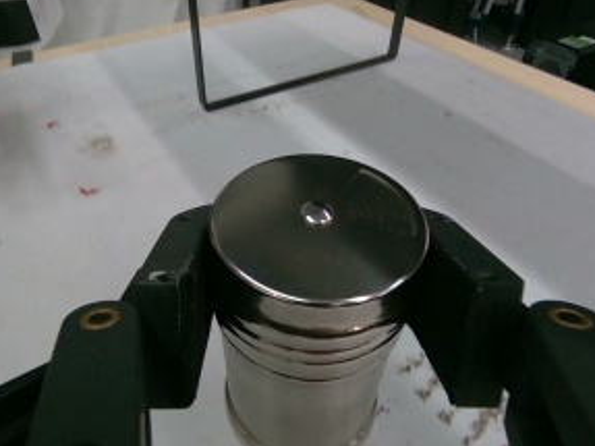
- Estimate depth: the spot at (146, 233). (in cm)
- Somewhere near 24.8 centimeters.
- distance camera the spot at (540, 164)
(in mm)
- It's about 312 millimeters away.
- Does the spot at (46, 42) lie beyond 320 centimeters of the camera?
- nope
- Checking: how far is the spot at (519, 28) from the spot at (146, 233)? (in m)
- It's about 2.416 meters.
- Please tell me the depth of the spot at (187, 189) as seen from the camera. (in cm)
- That's 27.7 centimeters.
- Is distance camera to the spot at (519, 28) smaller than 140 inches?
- yep
